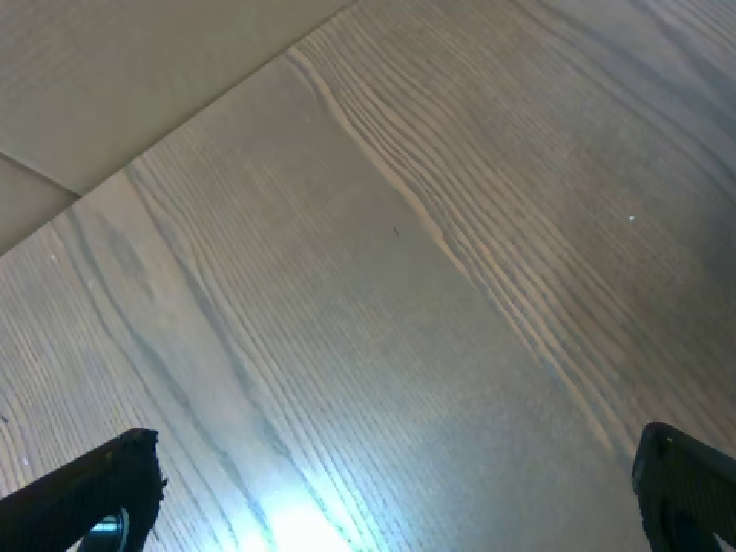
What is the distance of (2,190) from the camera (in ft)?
1.449

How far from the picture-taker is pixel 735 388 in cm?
33.4

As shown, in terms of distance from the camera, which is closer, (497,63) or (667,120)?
(667,120)

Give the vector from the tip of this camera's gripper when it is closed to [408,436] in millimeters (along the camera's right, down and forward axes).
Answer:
(28, 85, 272)

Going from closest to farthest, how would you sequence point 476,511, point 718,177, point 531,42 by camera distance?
point 476,511, point 718,177, point 531,42

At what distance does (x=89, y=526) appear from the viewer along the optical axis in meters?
0.077

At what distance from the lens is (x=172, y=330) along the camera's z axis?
429 mm

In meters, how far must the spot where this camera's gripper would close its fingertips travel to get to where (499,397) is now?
0.289

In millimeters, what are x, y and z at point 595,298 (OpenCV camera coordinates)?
(172, 17, 369)

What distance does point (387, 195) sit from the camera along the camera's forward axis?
425 mm

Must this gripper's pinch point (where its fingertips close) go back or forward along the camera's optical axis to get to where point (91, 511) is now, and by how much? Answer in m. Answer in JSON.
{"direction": "back", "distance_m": 0.018}

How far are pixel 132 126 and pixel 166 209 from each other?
0.272ft

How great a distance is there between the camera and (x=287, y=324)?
41.0 centimetres

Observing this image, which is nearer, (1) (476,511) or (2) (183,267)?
(1) (476,511)

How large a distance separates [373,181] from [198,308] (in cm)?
18.5

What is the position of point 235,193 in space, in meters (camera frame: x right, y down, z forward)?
(-0.119, -0.074, 0.455)

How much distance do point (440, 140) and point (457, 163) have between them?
1.07 inches

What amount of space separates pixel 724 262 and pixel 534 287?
5.51 inches

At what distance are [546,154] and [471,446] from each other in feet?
0.796

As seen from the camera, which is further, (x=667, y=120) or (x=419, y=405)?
(x=667, y=120)

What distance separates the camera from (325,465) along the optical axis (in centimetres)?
37.3

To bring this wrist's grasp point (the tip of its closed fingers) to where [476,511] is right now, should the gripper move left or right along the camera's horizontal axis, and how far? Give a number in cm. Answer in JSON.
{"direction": "right", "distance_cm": 7.3}

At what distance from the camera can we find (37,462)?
1.374ft

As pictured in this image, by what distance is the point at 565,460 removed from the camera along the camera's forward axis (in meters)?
0.342

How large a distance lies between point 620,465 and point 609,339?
87 mm

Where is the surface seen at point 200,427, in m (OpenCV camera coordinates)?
(-0.133, 0.120, 0.400)

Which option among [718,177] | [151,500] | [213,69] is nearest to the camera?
[151,500]
